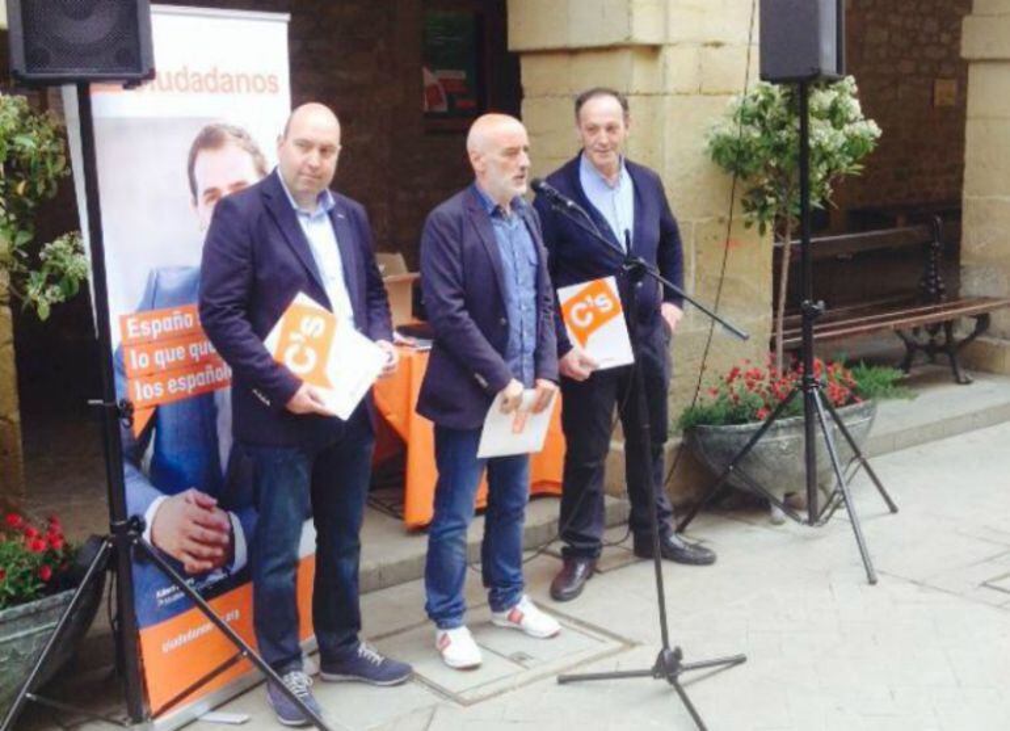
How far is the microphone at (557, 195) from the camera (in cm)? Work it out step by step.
Opposite edges: (533, 178), (573, 208)
Actual size across the view ≈ 15.2 cm
Size in pixels = √((573 − 533)² + (208 − 178)²) = 50 px
Focal length ≈ 1400 px
Depth = focal length × actual size ÷ size in pixels = 1400 × 15.2 ÷ 50 = 425.6 cm
